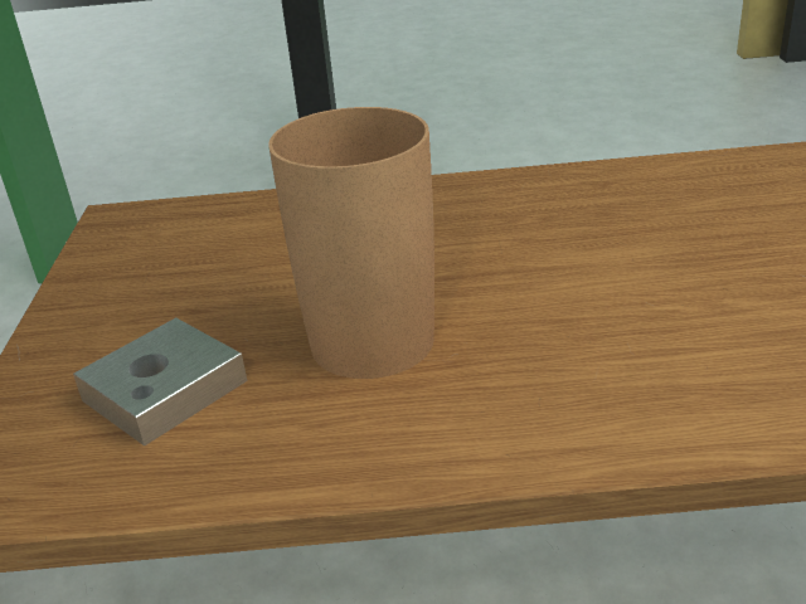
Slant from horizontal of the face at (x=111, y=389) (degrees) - 1°
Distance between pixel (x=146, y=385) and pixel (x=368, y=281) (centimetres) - 19 centimetres
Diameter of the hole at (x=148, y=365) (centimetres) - 3 centimetres
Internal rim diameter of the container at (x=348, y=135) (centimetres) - 11 centimetres
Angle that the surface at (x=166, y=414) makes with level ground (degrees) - 90°
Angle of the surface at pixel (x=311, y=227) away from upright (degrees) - 1°
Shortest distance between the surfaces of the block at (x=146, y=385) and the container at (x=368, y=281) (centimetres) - 6 centimetres
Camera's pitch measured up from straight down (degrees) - 58°
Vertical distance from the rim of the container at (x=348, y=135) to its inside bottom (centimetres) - 19 centimetres
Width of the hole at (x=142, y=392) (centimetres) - 2 centimetres
